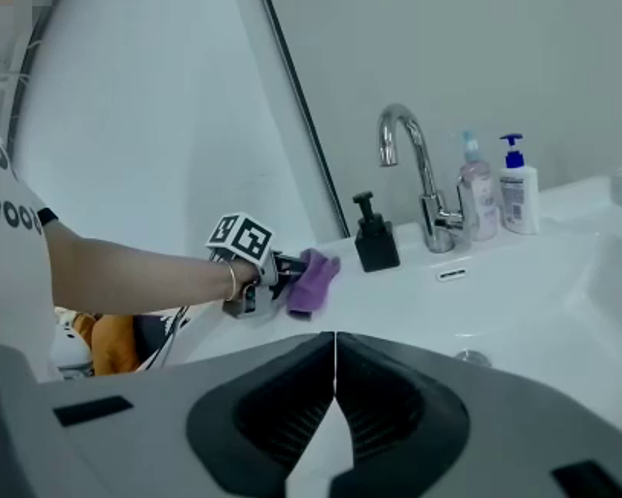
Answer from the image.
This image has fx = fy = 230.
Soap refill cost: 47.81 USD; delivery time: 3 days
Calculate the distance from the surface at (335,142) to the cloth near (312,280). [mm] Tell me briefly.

approx 390 mm

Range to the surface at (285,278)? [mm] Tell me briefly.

Close to 435 mm.

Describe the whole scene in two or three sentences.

A white sink with a chrome faucet has a black pump bottle on one side and two lighter bottles on the other. On the left, a person's arm reaches in with a gripper that has a black-and-white marker cube on it and holds a purple cloth. The dark jaws of another gripper fill the bottom of the view.

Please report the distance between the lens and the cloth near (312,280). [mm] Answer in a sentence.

I'd estimate 433 mm.

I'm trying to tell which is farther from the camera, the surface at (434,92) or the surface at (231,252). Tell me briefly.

Probably the surface at (434,92).

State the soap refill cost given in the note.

The soap refill cost is 47.81 USD.

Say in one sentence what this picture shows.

A person uses a hand-held gripper to hold a purple cloth on a white sink counter, near a faucet and some pump bottles.

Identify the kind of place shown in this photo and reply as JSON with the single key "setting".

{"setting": "bathroom sink area"}

